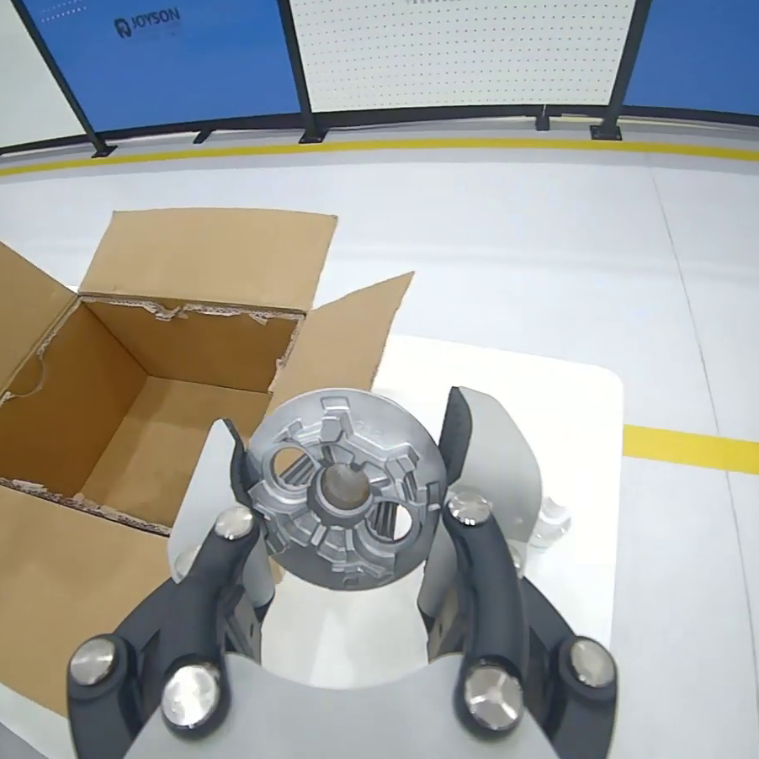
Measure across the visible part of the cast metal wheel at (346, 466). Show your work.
Physical size ~ 5.5 cm
Endpoints: (346, 390), (346, 589)
Apparent size = 589 - 390 = 199 px
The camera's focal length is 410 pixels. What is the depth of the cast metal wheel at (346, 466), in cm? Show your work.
Distance from the camera = focal length * physical size / apparent size = 410 * 5.5 / 199 = 11.3 cm
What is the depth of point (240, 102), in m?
2.20
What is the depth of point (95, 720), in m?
0.06
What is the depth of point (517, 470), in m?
0.10
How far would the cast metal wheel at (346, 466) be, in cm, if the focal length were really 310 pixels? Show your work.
Distance from the camera = focal length * physical size / apparent size = 310 * 5.5 / 199 = 8.6 cm
